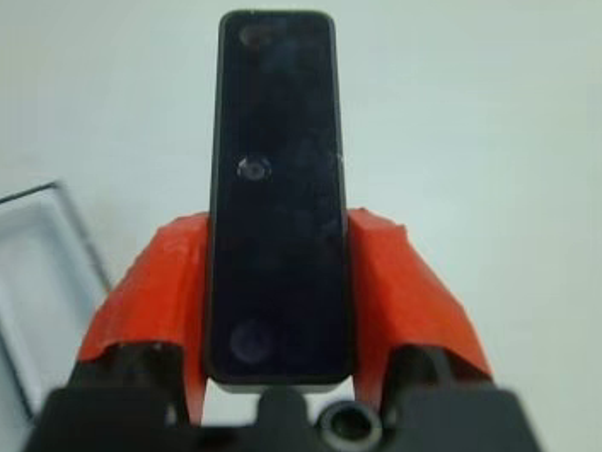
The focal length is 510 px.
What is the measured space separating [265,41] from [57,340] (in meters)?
0.154

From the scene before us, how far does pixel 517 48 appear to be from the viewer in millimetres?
377

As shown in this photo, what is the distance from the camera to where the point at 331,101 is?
0.126 meters

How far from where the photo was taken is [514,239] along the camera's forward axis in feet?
0.954

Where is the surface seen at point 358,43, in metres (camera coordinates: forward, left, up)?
(0.351, -0.038, 0.120)

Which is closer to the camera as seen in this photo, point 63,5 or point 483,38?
point 63,5

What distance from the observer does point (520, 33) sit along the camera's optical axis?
0.386 metres

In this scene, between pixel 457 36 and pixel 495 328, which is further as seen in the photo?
pixel 457 36

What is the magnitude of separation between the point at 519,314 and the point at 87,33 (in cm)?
29.5

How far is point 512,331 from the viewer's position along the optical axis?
261 millimetres

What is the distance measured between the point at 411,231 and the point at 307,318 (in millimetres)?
189

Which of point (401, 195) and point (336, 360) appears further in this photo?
point (401, 195)

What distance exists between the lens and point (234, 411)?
8.46 inches

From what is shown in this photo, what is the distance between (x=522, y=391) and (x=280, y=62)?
20.1 centimetres

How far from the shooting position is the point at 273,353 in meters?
0.099

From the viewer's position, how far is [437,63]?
0.353m

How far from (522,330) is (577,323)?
33 mm

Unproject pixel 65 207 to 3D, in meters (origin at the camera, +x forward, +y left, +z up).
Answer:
(0.228, 0.107, 0.008)

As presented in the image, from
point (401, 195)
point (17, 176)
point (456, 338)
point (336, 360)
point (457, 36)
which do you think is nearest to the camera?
point (456, 338)

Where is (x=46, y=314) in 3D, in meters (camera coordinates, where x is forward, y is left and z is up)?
(0.215, 0.111, -0.039)

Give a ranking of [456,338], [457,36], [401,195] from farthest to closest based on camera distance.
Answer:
[457,36] → [401,195] → [456,338]

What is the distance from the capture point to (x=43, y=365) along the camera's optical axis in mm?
201

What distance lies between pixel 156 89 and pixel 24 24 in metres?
0.091
